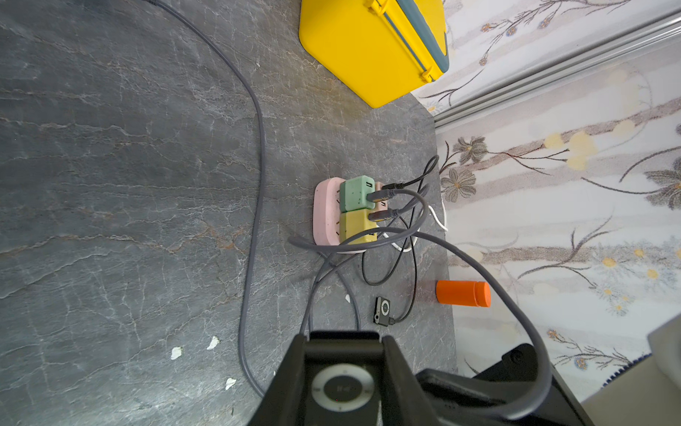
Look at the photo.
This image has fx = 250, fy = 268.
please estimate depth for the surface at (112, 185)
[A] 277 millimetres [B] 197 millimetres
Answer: B
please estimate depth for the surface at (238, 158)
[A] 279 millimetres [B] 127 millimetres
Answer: A
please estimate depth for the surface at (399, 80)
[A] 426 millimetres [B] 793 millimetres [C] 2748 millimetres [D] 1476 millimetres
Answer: A
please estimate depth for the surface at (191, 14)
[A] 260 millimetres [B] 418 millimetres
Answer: A
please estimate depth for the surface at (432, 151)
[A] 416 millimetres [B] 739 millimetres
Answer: B
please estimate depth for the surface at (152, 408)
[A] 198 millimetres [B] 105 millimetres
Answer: A
